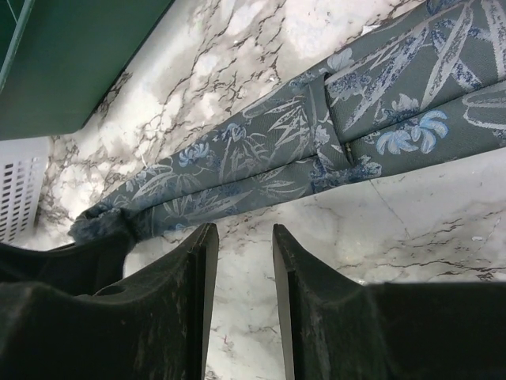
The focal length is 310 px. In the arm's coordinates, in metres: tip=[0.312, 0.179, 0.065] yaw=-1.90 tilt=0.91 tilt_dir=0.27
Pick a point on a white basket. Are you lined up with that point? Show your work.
White basket: at (24, 157)
Going straight down, the gripper lands at: (294, 213)
Offset right in the picture ≈ -0.317 m
Offset up in the picture ≈ 0.032 m
Picture right, in the arm's axes = (cos(yaw), sin(yaw)) = (cos(-1.90), sin(-1.90)) = (-0.323, -0.946)
Picture up, in the arm's axes = (-sin(yaw), cos(yaw)) = (0.946, -0.323)
Move = offset right × picture right + offset up × picture up = -0.317 × (-0.323, -0.946) + 0.032 × (0.946, -0.323) = (0.133, 0.290) m
Goal = tip + move = (0.312, 0.179) + (0.133, 0.290) = (0.445, 0.469) m
Length of the move = √(0.133² + 0.290²) = 0.319 m
Lined up (within 0.02 m)? 0.319 ≥ 0.02, so no
